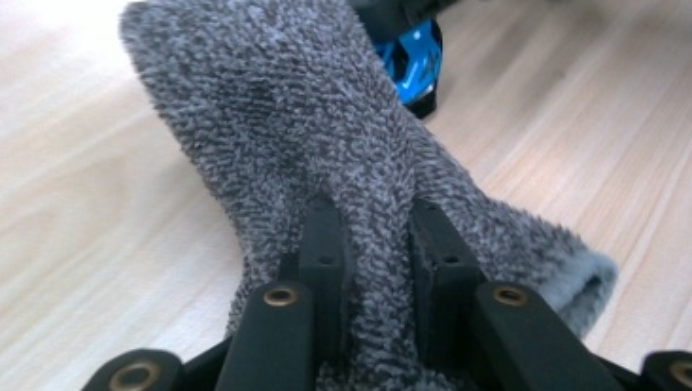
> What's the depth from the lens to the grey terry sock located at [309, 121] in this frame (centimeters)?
8.5 centimeters
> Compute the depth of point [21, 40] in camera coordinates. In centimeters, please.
17.7 centimeters
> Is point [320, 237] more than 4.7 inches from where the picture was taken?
No
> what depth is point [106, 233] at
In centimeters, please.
14.3 centimeters
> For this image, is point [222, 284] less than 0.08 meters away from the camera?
No
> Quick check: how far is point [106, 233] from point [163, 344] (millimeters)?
46 millimeters
